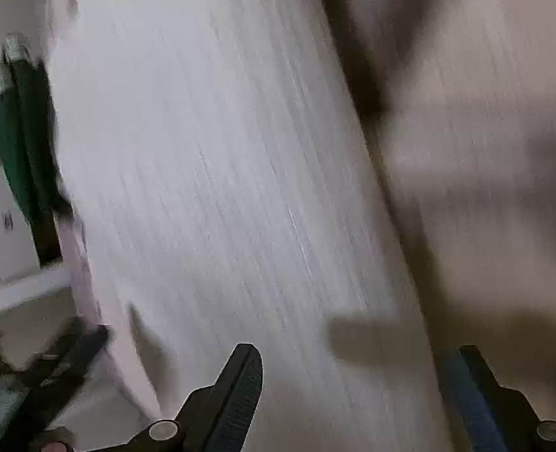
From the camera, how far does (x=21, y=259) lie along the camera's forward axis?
1.273 meters

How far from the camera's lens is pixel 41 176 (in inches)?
24.80

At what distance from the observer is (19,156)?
0.605m

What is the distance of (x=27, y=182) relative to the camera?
2.026ft

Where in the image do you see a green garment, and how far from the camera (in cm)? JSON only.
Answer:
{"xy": [26, 141], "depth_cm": 60.0}
